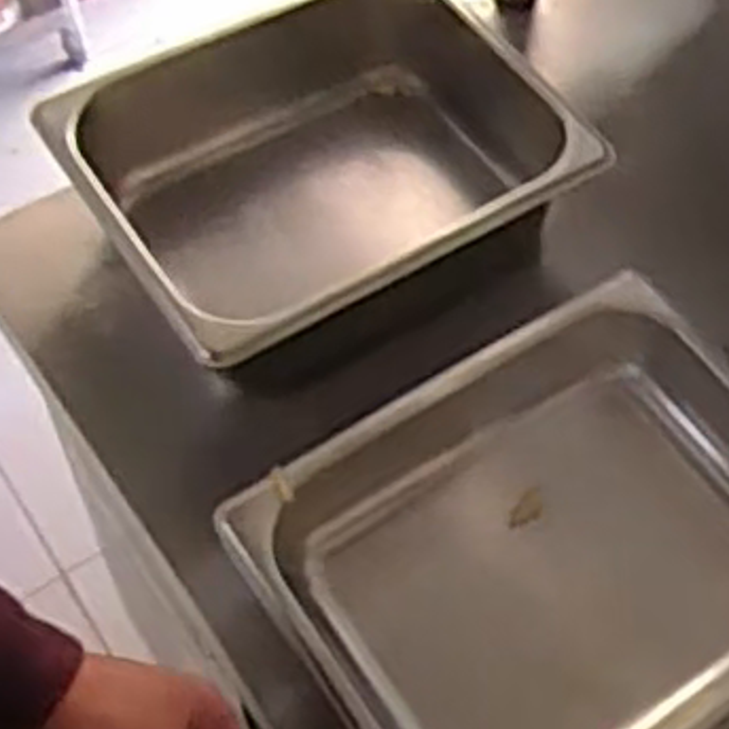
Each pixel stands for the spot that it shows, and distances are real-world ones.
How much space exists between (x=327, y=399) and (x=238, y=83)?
0.880 ft

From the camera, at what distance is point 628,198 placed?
1185 mm

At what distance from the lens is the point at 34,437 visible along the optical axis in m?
1.898

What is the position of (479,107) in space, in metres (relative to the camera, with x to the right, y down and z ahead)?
(0.087, -0.195, 1.018)

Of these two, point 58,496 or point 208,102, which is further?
point 58,496

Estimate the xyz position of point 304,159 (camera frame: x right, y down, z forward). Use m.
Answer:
(-0.046, -0.157, 1.046)

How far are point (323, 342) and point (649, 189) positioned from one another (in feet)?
1.230

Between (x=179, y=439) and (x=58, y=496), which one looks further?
(x=58, y=496)

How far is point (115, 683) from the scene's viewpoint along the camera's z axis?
1.955 feet

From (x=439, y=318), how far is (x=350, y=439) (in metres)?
0.155

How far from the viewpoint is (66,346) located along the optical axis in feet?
3.338

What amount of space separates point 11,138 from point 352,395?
1216 millimetres

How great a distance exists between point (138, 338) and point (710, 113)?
51.4 cm

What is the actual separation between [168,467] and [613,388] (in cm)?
31.5

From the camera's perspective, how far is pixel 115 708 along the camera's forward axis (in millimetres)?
585

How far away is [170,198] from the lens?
3.397 feet

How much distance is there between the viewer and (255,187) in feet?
3.416

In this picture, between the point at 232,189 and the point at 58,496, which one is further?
the point at 58,496

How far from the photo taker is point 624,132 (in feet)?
3.865

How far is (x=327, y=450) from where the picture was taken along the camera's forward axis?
83.3 centimetres

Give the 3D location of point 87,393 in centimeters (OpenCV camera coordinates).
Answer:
(-19.4, 1.9, 98.6)
